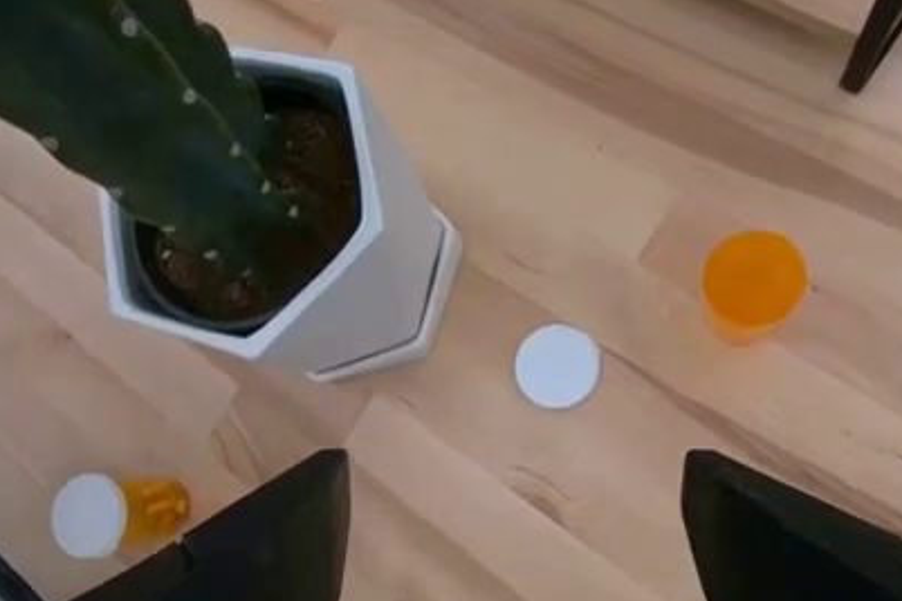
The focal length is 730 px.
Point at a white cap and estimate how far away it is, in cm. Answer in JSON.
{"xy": [90, 505], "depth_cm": 39.3}
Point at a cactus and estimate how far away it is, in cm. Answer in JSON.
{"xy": [54, 25], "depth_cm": 16.3}
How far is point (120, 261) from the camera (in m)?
0.315
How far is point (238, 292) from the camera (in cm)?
31.4
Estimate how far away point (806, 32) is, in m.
0.380
